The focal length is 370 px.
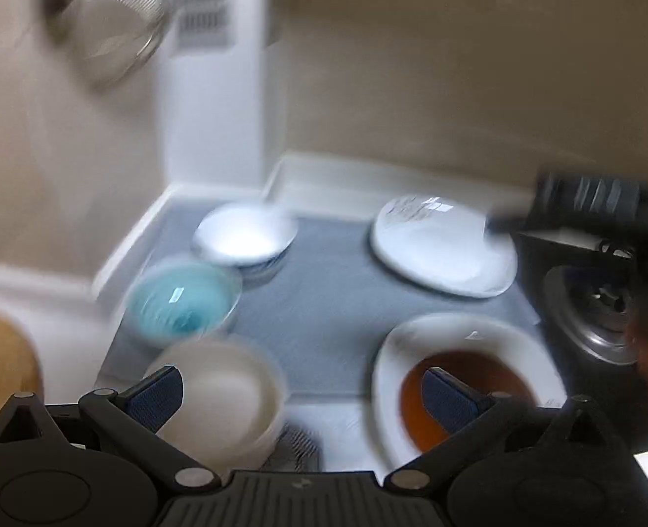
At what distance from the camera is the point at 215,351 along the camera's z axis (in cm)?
29.3

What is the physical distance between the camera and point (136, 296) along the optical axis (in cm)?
33.0

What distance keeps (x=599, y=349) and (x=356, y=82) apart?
1.713ft

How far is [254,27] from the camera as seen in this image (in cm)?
36.4

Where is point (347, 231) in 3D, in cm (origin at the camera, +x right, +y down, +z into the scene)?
(3.2, -4.3, 51.5)

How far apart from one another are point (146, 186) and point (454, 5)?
531 millimetres

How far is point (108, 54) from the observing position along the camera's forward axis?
0.917 feet

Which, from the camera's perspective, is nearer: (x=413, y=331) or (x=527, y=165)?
(x=413, y=331)

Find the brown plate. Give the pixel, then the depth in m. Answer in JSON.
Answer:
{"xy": [486, 369], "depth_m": 0.329}

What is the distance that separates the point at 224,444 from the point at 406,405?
5.99 inches

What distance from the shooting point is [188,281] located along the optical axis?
370 mm

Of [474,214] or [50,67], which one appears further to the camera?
[474,214]

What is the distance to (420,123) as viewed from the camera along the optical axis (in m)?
0.587

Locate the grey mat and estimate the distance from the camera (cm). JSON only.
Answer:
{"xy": [324, 298], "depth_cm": 40.7}

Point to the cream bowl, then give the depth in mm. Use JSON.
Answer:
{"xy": [226, 392], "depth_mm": 289}

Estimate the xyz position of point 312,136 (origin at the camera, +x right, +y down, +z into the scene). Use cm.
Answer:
(-1.9, -21.8, 61.8)

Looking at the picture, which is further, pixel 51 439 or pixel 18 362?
pixel 18 362

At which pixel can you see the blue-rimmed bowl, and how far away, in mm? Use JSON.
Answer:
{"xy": [243, 236], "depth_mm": 443}

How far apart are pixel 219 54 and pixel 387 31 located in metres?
0.267

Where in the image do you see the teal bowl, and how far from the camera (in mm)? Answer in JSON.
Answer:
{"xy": [181, 303], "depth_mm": 363}

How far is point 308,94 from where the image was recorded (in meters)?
0.568

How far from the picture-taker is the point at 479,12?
0.446m
